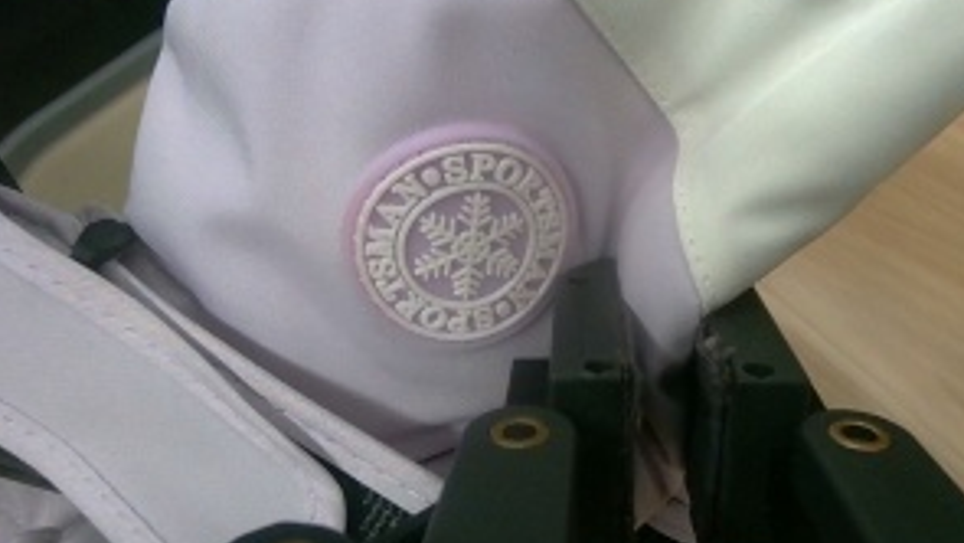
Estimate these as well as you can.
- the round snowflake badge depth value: 83 millimeters
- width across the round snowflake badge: 24 millimeters
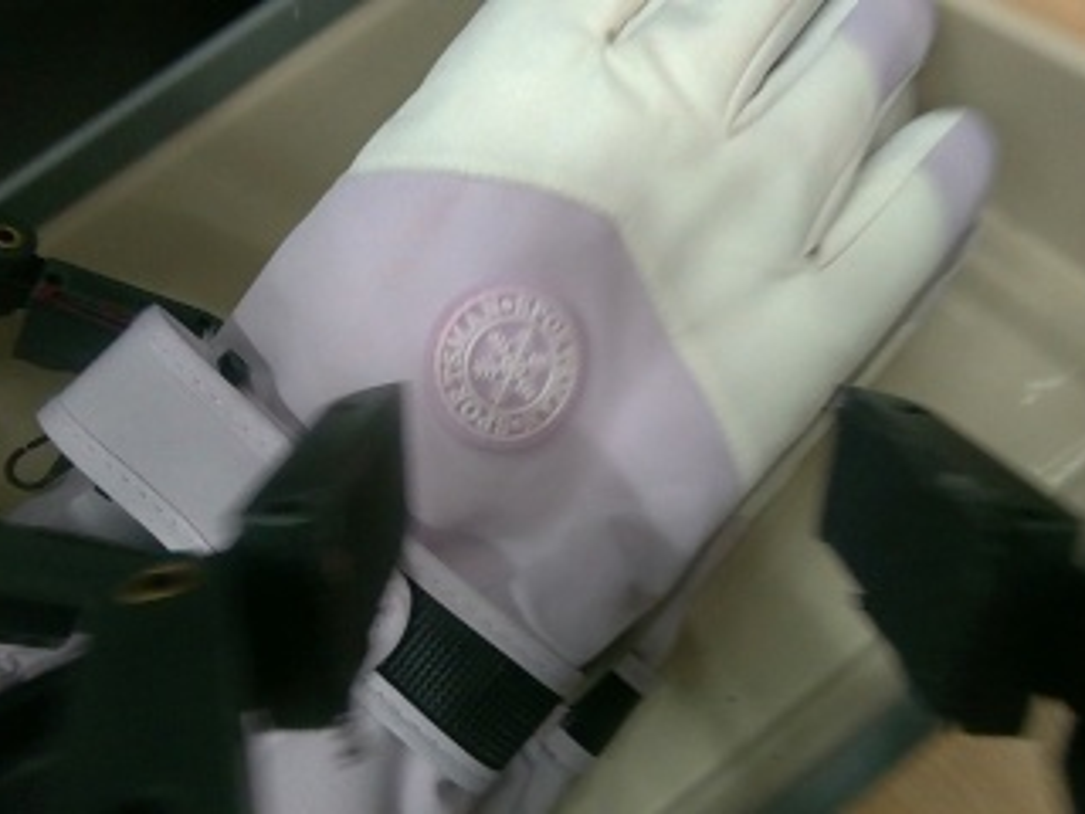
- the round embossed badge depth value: 132 millimeters
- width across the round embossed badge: 27 millimeters
